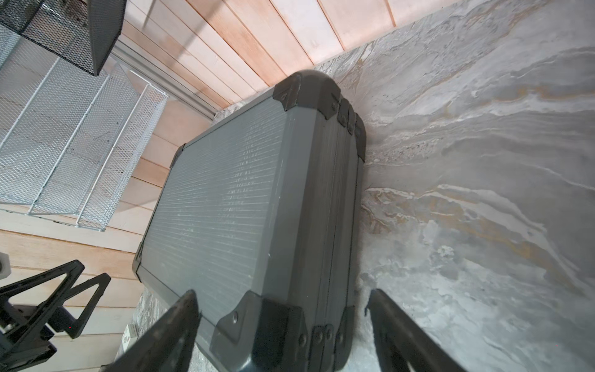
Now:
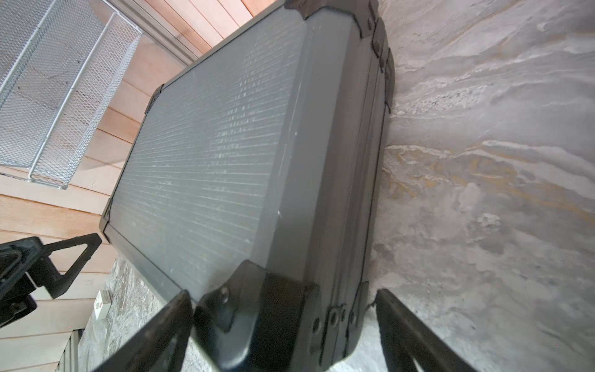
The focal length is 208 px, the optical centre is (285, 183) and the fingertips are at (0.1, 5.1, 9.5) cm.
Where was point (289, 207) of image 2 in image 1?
[276, 251]
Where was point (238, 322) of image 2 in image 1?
[243, 336]
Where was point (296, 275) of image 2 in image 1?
[282, 300]
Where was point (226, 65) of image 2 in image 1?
[233, 136]
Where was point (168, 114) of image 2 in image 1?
[189, 170]
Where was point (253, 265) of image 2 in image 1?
[253, 294]
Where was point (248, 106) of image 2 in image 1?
[249, 171]
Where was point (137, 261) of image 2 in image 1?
[167, 296]
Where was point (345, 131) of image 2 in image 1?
[318, 192]
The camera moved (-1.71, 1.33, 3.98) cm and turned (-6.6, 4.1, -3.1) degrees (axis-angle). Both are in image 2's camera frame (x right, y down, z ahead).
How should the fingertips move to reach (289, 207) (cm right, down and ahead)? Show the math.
In image 1: (276, 251)
Lens distortion: small
Corrected for the turn = (276, 251) rotated by (6.6, -4.1, 3.1) degrees = (259, 225)
Disparity in x = 259 − 289 = -30 px
Pixels from centre = 259 − 285 = -26 px
Depth = (focal length × move right − pixels from centre × move ahead) / disparity = (208 × (-1.71) − (-26) × 3.98) / (-30) = (-355.68 − (-103.48)) / (-30) = -252.2 / (-30) = 8.4 cm
Right of the camera = (x − centre x) × depth / focal length = (289 − 285) × 8.4 / 208 = 0.2 cm
Down from the camera = (y − centre y) × depth / focal length = (207 − 183) × 8.4 / 208 = 1.0 cm
Offset = (right, down, depth) − fingertips = (0.2, 1.0, 8.4) − (0.1, 5.1, 9.5) = (0.1, -4.1, -1.1) cm
Between the fingers? no
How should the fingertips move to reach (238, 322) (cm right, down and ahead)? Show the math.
In image 1: (243, 336)
Lens distortion: small, but non-square pixels can throw off triangulation
Depth by eye ≈ 7.7 cm
Right of the camera ≈ -1.7 cm
Down from the camera ≈ 4.8 cm
Offset = (right, down, depth) − fingertips = (-1.7, 4.8, 7.7) − (0.1, 5.1, 9.5) = (-1.8, -0.3, -1.8) cm
Between the fingers? maybe
